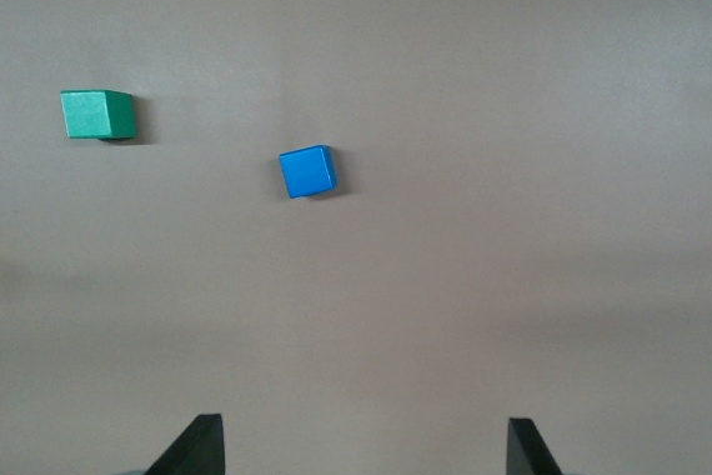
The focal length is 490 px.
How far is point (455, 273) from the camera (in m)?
0.60
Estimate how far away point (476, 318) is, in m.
0.61
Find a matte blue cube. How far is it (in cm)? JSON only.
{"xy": [309, 173], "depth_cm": 52.9}
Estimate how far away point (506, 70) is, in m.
0.55
